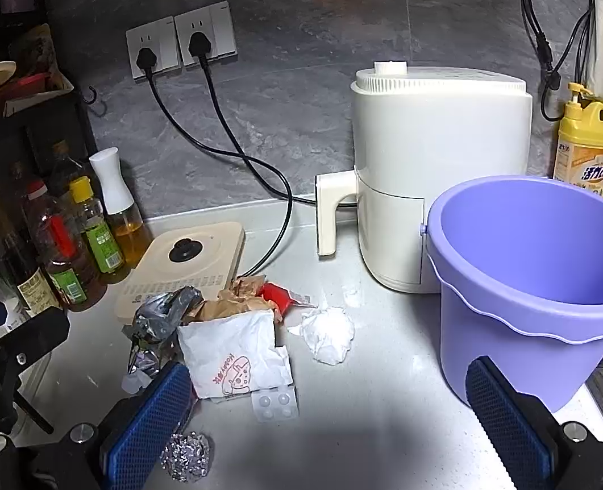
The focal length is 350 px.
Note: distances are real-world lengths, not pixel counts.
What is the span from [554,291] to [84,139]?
71.5 centimetres

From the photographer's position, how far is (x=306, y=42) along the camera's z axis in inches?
18.08

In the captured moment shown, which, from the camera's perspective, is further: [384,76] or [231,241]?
[231,241]

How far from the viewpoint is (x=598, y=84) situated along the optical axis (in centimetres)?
38.2

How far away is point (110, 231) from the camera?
53.4cm

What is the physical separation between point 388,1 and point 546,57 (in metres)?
0.287

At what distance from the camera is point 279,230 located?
1.982ft

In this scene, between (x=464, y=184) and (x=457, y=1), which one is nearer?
(x=464, y=184)

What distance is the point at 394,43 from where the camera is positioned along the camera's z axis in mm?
454

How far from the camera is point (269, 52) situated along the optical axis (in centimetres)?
46.7

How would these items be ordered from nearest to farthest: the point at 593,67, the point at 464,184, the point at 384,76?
the point at 464,184, the point at 384,76, the point at 593,67

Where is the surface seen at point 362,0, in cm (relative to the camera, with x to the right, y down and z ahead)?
(8.2, -36.3, 42.0)

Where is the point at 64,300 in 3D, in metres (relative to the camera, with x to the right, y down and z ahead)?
(-0.395, 0.086, 0.478)

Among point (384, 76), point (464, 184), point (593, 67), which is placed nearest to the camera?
point (464, 184)

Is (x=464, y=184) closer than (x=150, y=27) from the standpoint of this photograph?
Yes

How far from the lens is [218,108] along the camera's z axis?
51.0cm

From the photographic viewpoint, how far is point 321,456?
0.262 metres

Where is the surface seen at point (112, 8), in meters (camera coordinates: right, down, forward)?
(-0.314, -0.385, 0.410)

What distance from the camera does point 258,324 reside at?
324 mm

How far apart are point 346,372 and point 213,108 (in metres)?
0.431

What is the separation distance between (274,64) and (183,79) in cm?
14.5

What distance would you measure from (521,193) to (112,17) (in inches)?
24.75

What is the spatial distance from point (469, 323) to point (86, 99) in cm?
64.3
